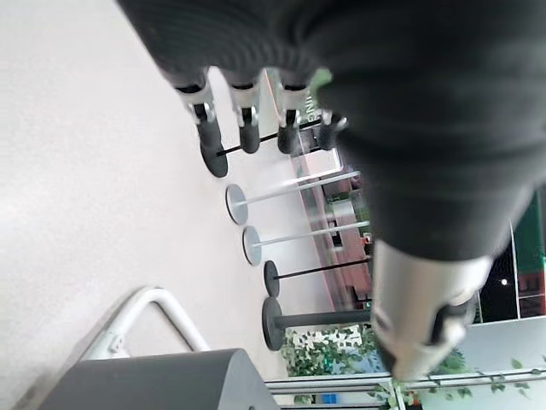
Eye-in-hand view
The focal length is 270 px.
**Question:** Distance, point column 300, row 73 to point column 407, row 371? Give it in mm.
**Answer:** 242 mm

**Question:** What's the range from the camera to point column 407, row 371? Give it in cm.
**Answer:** 20.3 cm

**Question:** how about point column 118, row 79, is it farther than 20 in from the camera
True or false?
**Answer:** True

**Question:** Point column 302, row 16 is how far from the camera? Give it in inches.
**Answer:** 4.7 in

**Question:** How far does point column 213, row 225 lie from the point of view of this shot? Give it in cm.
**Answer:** 120.1 cm

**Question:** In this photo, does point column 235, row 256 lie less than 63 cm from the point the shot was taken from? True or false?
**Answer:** False

